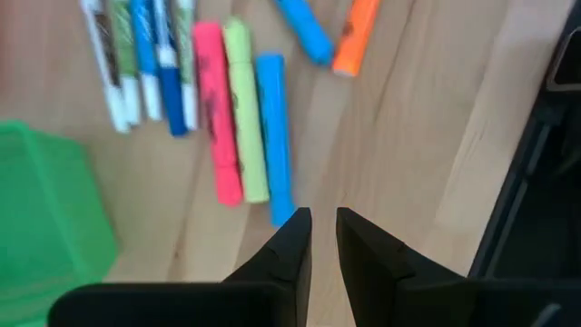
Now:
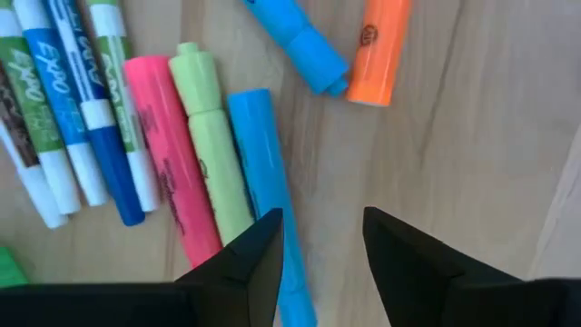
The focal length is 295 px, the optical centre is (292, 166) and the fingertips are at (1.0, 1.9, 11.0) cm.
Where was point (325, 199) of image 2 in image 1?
[311, 139]
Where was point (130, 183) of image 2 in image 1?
[180, 107]
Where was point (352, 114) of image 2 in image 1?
[333, 79]
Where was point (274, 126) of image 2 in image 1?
[283, 76]
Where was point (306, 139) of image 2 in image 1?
[302, 91]
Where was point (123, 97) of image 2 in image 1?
[187, 47]
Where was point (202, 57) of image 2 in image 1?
[244, 26]
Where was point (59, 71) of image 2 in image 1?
[148, 25]
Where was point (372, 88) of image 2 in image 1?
[347, 64]
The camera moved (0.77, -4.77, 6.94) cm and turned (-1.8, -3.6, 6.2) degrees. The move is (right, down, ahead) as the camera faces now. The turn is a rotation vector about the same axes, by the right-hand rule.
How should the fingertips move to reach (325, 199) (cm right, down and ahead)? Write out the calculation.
Match in image 1: (311, 139)
Lens distortion: small
With the camera's turn undone = (311, 139) rotated by (1.8, 3.6, -6.2) degrees = (326, 127)
Parallax in y = 127 - 199 = -72 px
Pixels from centre = 127 - 166 = -39 px
Depth = (focal length * move down - pixels from centre * move ahead) / parallax = (295 * (-4.77) - (-39) * 6.94) / (-72) = (-1407.15 - (-270.66)) / (-72) = -1136.49 / (-72) = 15.8 cm
Right of the camera = (x - centre x) * depth / focal length = (325 - 292) * 15.8 / 295 = 1.8 cm
Down from the camera = (y - centre y) * depth / focal length = (199 - 166) * 15.8 / 295 = 1.8 cm
From the fingertips = (right, down, depth) - fingertips = (1.8, 1.8, 15.8) - (1.0, 1.9, 11.0) = (0.8, -0.1, 4.8) cm
Between the fingers? no
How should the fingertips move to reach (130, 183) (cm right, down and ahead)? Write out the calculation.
Match in image 1: (180, 107)
Lens distortion: small
With the camera's turn undone = (180, 107) rotated by (1.8, 3.6, -6.2) degrees = (194, 110)
Parallax in y = 110 - 183 = -73 px
Pixels from centre = 110 - 166 = -56 px
Depth = (focal length * move down - pixels from centre * move ahead) / parallax = (295 * (-4.77) - (-56) * 6.94) / (-73) = (-1407.15 - (-388.64)) / (-73) = -1018.51 / (-73) = 14.0 cm
Right of the camera = (x - centre x) * depth / focal length = (130 - 292) * 14.0 / 295 = -7.7 cm
Down from the camera = (y - centre y) * depth / focal length = (183 - 166) * 14.0 / 295 = 0.8 cm
From the fingertips = (right, down, depth) - fingertips = (-7.7, 0.8, 14.0) - (1.0, 1.9, 11.0) = (-8.7, -1.1, 3.0) cm
Between the fingers? no
